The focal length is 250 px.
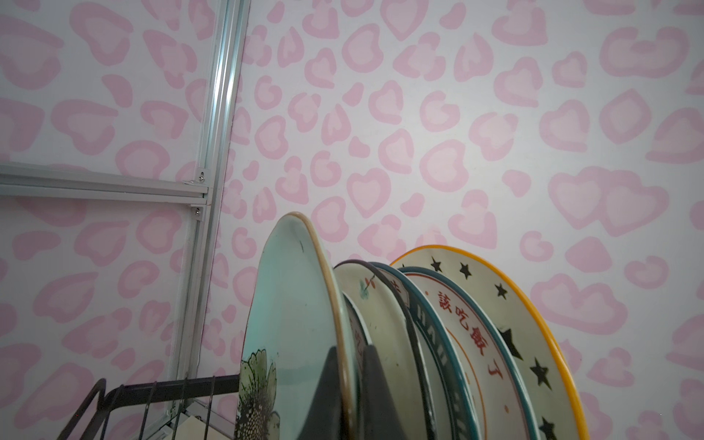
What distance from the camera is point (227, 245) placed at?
47.9cm

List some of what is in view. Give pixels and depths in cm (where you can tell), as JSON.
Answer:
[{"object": "star plate", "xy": [534, 316], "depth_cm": 14.3}, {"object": "metal frame post", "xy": [205, 213], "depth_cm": 45.4}, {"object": "pale blue-green plate", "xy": [290, 323]}]

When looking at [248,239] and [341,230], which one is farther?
[248,239]

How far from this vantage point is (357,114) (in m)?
0.405

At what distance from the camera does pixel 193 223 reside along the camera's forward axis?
45.9cm

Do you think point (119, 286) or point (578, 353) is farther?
point (119, 286)

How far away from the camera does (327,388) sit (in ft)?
0.232

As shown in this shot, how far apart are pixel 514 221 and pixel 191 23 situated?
1.878 ft

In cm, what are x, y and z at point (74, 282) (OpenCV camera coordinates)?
(-36.7, 7.5, 32.6)

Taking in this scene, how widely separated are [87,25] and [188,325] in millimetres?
446

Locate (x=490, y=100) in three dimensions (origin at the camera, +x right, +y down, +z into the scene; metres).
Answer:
(0.200, -0.162, 0.351)

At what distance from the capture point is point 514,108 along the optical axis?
13.47 inches

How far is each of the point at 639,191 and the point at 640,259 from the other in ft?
0.257

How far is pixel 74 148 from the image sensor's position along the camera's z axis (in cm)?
30.1

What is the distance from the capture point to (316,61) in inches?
16.66

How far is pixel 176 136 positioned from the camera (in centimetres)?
40.8

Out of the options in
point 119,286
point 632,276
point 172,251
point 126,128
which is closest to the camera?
point 632,276

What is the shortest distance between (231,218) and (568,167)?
1.776 feet
